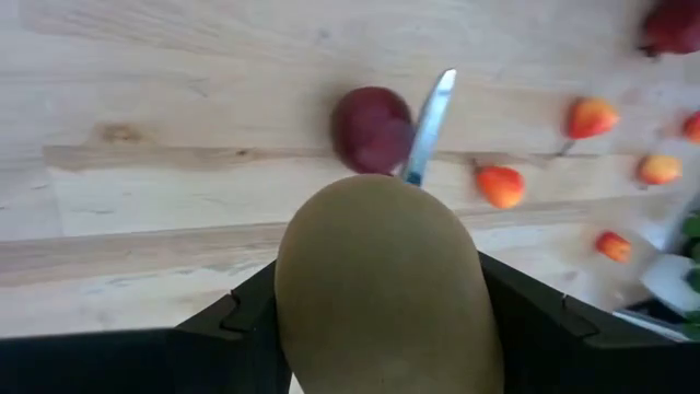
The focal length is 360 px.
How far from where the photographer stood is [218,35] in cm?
16.3

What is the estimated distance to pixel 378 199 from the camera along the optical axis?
0.255ft

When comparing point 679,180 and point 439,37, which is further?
point 679,180

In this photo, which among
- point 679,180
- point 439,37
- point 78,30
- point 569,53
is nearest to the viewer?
point 78,30

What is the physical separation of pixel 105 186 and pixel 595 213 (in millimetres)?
427

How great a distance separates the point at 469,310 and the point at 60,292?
0.211 m

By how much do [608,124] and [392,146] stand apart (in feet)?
0.676

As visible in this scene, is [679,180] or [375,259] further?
[679,180]

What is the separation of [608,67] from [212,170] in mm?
310

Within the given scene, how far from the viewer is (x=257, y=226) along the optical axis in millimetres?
214

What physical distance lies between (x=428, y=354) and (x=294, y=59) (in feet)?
0.525

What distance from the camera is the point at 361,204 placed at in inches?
3.03

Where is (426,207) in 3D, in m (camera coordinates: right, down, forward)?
(0.016, 0.001, 0.079)

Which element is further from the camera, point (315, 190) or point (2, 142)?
point (315, 190)

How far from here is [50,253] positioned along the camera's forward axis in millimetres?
173

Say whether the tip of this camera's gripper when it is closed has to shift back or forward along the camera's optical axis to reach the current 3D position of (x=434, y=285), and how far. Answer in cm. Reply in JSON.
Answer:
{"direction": "back", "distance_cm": 4.0}

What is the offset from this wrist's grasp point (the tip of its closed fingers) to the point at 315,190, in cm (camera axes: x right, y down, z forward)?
(-3.3, -2.5, 11.0)

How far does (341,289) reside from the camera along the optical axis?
70mm

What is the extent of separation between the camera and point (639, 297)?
521 millimetres

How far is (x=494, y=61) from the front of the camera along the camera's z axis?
23.4 cm

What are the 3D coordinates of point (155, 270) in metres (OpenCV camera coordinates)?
(-0.112, 0.040, 0.200)

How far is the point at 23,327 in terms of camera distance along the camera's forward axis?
18.3cm

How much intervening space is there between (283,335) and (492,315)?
1.81 inches

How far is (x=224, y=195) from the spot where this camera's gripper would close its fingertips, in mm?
122

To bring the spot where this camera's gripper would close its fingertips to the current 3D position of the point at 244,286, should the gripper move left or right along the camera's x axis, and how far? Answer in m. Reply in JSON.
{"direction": "left", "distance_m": 0.035}

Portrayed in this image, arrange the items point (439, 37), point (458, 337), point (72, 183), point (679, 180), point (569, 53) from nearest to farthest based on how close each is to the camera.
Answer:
point (458, 337) → point (72, 183) → point (439, 37) → point (569, 53) → point (679, 180)

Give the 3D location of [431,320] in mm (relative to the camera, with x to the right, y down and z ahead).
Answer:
(15, 23, 68)
